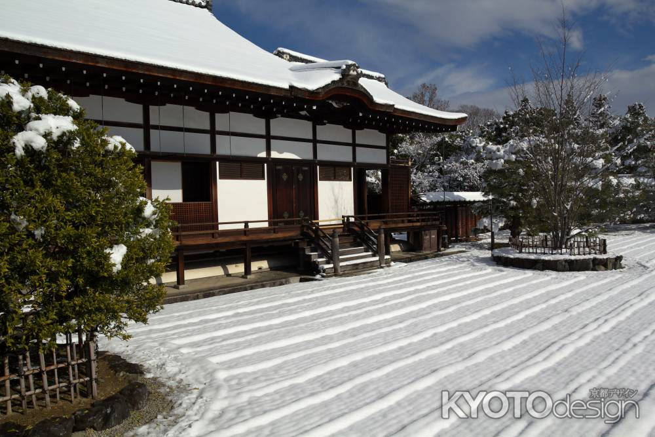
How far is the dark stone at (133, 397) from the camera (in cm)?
434.4
